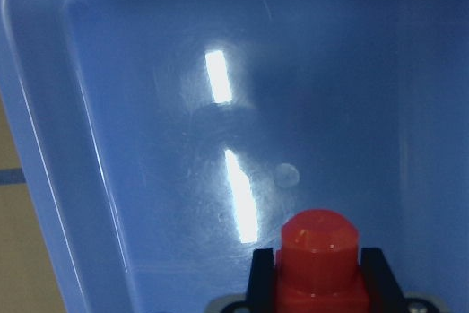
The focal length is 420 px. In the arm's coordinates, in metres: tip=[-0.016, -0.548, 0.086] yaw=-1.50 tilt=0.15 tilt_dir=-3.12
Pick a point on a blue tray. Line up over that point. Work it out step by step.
Blue tray: pixel (215, 73)
Where the gripper would land: (307, 182)
Gap right in the image ≈ -0.050 m
Gap up in the image ≈ 0.066 m
Image right, in the arm's axes = (cos(yaw), sin(yaw)) = (cos(-1.50), sin(-1.50)) = (0.071, -0.997)
Image up, in the arm's axes = (-sin(yaw), cos(yaw)) = (0.997, 0.071)
Move = gap right * image right + gap up * image up = -0.050 * (0.071, -0.997) + 0.066 * (0.997, 0.071) = (0.062, 0.055) m
New position = tip + move = (-0.016, -0.548) + (0.062, 0.055) = (0.046, -0.493) m
Length of the move = sqrt(0.062^2 + 0.055^2) = 0.083 m
Lined up before moving (within 0.02 m)? 0.083 >= 0.02, so no
